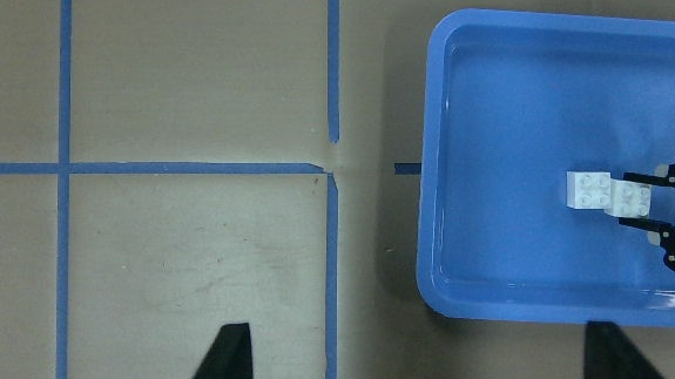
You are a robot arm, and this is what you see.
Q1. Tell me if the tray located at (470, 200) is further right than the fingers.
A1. yes

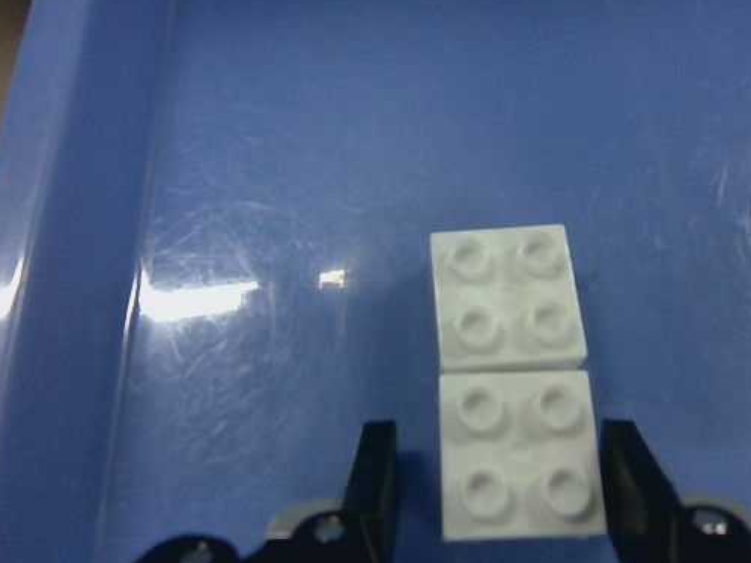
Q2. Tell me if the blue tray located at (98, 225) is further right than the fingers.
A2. no

